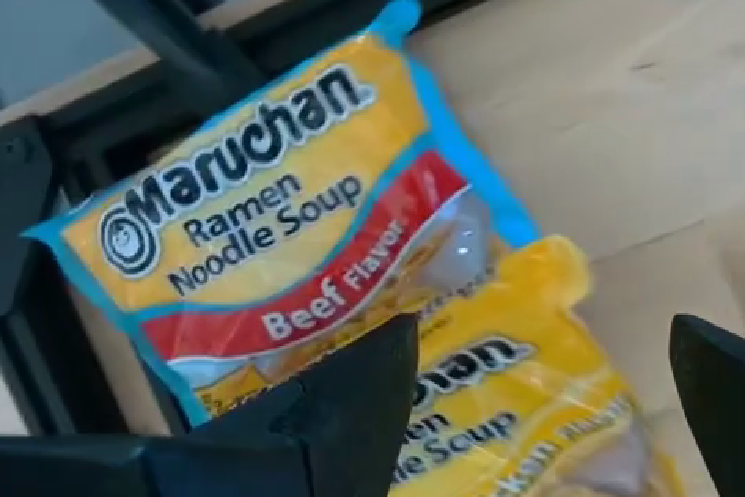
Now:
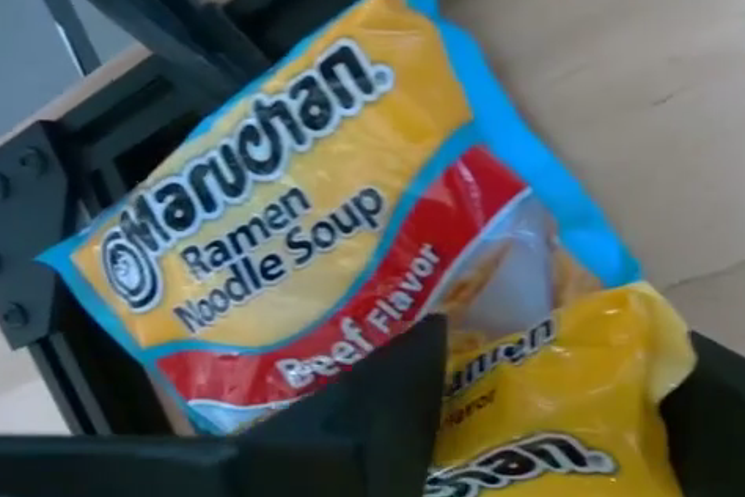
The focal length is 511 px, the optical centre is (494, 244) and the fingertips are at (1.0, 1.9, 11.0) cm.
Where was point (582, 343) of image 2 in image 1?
[514, 278]
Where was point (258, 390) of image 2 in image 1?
[243, 342]
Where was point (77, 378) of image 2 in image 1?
[34, 358]
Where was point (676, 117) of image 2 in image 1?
[574, 142]
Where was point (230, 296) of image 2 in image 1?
[225, 261]
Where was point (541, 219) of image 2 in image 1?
[478, 208]
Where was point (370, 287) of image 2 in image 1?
[346, 253]
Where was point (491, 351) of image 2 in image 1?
[445, 293]
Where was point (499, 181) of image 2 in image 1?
[448, 177]
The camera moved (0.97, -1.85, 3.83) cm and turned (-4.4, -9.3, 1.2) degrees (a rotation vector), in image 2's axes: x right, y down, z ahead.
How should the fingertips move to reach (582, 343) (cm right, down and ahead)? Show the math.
In image 1: (514, 278)
Lens distortion: small
With the camera's turn undone = (514, 278) rotated by (4.4, 9.3, -1.2) degrees = (599, 238)
Disparity in y = 238 - 343 = -105 px
Pixels from centre = 238 - 244 = -6 px
Depth = (focal length × move down - pixels from centre × move ahead) / disparity = (511 × (-1.85) - (-6) × 3.83) / (-105) = (-945.35 - (-22.98)) / (-105) = -922.37 / (-105) = 8.8 cm
Right of the camera = (x - centre x) × depth / focal length = (582 - 494) × 8.8 / 511 = 1.5 cm
Down from the camera = (y - centre y) × depth / focal length = (343 - 244) × 8.8 / 511 = 1.7 cm
From the fingertips = (right, down, depth) - fingertips = (1.5, 1.7, 8.8) - (1.0, 1.9, 11.0) = (0.5, -0.2, -2.2) cm
Between the fingers? yes
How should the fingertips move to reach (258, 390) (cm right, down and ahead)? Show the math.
In image 1: (243, 342)
Lens distortion: small
With the camera's turn undone = (243, 342) rotated by (4.4, 9.3, -1.2) degrees = (343, 301)
Disparity in y = 301 - 390 = -89 px
Pixels from centre = 301 - 244 = 57 px
Depth = (focal length × move down - pixels from centre × move ahead) / disparity = (511 × (-1.85) - 57 × 3.83) / (-89) = (-945.35 - 218.31) / (-89) = -1163.66 / (-89) = 13.1 cm
Right of the camera = (x - centre x) × depth / focal length = (258 - 494) × 13.1 / 511 = -6.1 cm
Down from the camera = (y - centre y) × depth / focal length = (390 - 244) × 13.1 / 511 = 3.7 cm
From the fingertips = (right, down, depth) - fingertips = (-6.1, 3.7, 13.1) - (1.0, 1.9, 11.0) = (-7.1, 1.8, 2.1) cm
Between the fingers? no
